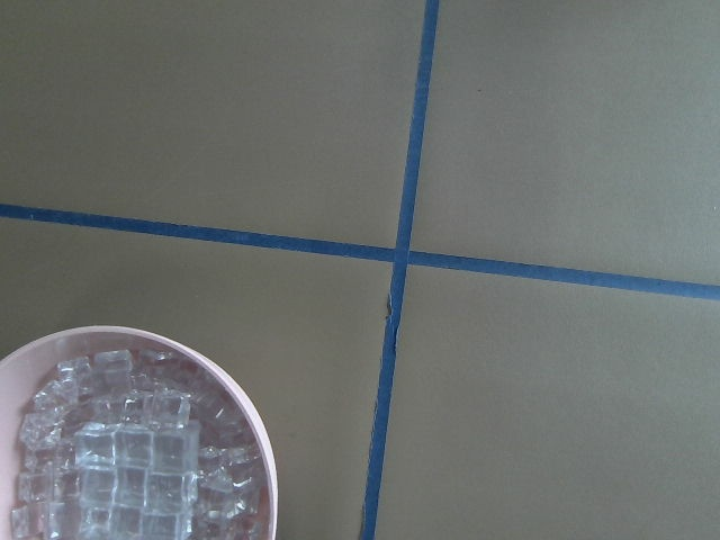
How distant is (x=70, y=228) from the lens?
406 mm

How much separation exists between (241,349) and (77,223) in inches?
6.46

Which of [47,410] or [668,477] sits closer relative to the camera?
[47,410]

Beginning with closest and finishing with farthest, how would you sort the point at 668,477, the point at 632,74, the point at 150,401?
1. the point at 150,401
2. the point at 668,477
3. the point at 632,74

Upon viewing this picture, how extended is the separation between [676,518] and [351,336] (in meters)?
0.261

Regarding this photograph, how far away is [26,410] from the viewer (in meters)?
0.340

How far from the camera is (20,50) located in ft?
1.382

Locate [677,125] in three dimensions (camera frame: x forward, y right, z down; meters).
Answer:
(0.384, 0.234, -0.106)

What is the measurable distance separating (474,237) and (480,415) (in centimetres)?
12.9

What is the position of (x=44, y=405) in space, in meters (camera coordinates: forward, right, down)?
(0.340, -0.208, 0.090)

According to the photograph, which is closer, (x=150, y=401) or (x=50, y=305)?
(x=150, y=401)

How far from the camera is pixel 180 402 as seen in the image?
33.7 centimetres

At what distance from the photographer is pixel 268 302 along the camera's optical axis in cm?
39.1

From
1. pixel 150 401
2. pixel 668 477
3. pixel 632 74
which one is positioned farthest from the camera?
pixel 632 74

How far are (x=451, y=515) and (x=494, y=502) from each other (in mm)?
32

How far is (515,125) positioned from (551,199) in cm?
6.2

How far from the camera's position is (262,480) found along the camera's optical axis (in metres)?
0.318

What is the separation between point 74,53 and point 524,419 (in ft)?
1.477

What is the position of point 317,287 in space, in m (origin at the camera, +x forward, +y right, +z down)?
(0.390, -0.033, 0.014)

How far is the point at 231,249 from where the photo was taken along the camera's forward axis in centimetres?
39.6

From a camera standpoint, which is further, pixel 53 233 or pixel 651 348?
pixel 53 233

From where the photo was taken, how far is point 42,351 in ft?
1.016

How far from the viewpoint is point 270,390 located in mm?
385
